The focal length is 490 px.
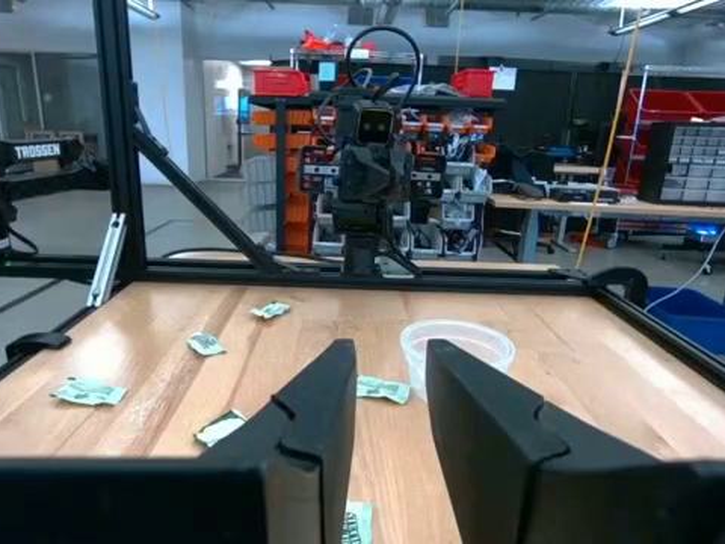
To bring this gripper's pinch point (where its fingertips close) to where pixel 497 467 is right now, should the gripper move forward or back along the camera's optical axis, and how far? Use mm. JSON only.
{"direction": "back", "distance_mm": 40}

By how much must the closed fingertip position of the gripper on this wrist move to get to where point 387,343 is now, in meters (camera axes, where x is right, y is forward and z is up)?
(0.023, 0.472, -0.065)

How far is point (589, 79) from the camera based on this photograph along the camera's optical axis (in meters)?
4.453

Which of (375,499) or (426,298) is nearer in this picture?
(375,499)

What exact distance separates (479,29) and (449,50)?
33.6cm

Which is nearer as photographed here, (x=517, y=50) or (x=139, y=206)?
(x=139, y=206)

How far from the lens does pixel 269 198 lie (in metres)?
2.526

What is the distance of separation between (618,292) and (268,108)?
77.49 inches

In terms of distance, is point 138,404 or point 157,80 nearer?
point 138,404

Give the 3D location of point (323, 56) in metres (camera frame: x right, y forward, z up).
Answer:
(-0.218, 2.727, 1.199)

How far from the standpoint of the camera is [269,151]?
2.424 m

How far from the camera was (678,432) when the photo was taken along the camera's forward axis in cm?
44.0

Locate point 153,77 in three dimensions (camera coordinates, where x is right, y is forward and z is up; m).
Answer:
(-2.139, 4.905, 1.980)

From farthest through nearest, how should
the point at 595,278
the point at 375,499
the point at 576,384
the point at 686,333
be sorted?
the point at 686,333 → the point at 595,278 → the point at 576,384 → the point at 375,499

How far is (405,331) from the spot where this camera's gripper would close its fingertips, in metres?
0.381

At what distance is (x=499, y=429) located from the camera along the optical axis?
2.69 inches

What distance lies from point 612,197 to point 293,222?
1563 millimetres

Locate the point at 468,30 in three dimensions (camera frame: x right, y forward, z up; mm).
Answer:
(1019, 4763, 2320)

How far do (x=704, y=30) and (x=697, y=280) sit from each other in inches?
114.46

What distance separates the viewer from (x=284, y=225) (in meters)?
2.459

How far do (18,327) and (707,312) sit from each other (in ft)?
12.212

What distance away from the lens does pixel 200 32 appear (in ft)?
15.932

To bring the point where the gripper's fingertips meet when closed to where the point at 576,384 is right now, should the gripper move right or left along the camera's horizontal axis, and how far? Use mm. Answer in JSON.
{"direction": "right", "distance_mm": 215}

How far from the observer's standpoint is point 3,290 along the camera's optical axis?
3.087 meters

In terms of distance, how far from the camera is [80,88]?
481.9cm

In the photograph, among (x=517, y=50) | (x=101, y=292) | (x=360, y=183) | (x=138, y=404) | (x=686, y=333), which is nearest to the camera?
(x=138, y=404)

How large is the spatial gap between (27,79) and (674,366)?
5.926 meters
